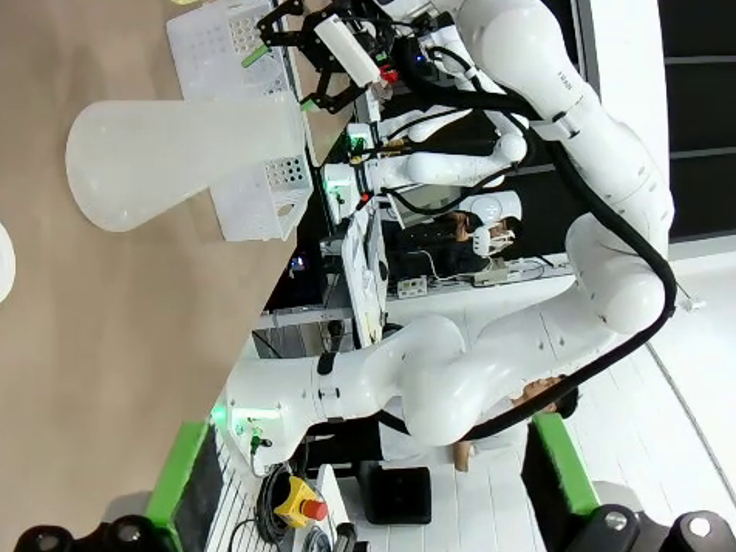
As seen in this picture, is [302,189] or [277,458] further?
[277,458]

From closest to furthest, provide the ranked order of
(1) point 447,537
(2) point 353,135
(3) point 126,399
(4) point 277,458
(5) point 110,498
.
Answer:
(5) point 110,498 → (3) point 126,399 → (4) point 277,458 → (2) point 353,135 → (1) point 447,537

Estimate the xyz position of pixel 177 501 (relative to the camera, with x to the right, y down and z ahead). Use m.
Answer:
(-0.039, 0.046, 0.105)

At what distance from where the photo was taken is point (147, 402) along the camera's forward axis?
0.429 metres

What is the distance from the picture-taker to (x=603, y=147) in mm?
537

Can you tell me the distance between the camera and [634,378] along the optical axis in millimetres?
3512

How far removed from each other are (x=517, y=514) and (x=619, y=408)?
1.013 metres

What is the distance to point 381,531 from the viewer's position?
115.50 inches

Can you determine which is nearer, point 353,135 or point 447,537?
point 353,135

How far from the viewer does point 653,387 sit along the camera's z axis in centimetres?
338.5

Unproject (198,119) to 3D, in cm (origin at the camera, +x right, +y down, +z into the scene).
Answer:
(-11.5, -10.6, 36.0)

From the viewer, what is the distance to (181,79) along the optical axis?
1.849ft

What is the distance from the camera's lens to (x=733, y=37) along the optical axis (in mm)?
3764

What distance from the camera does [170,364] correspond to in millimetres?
479

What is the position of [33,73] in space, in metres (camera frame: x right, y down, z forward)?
(-0.231, -0.139, 0.321)

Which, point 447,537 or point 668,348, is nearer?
point 447,537

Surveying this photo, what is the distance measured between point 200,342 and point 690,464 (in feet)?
10.424

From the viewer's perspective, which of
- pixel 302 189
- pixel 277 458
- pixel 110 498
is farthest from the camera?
pixel 277 458

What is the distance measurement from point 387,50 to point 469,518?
2914mm

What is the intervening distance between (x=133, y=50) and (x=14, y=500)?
0.400 meters

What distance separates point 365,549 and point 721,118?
4.649 meters

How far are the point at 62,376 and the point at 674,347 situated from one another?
4.150 meters

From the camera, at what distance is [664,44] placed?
3.862 m
